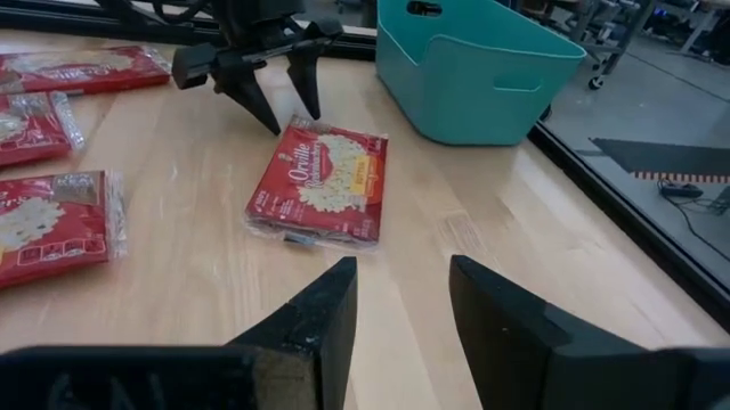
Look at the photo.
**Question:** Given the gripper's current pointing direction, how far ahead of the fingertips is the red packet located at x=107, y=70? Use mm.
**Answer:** 332 millimetres forward.

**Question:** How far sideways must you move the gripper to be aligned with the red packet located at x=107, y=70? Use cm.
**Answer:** It comes to 29.7 centimetres to the left.

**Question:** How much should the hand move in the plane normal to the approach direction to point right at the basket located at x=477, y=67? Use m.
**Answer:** The sideways and vertical offset from the gripper's axis to the basket located at x=477, y=67 is 0.096 metres to the right and 0.057 metres up.

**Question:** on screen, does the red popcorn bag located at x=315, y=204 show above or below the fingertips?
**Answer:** The red popcorn bag located at x=315, y=204 appears above the fingertips in the image.

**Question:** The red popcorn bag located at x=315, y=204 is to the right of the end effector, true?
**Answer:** no

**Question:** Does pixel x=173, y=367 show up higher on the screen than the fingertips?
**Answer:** No.

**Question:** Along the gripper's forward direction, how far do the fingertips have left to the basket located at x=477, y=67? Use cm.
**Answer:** About 28.7 centimetres.

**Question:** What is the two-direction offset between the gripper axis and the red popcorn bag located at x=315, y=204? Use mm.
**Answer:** It's 53 millimetres to the left and 47 millimetres down in the gripper's frame.

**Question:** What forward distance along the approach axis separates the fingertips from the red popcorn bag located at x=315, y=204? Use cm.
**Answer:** Approx. 18.4 centimetres.

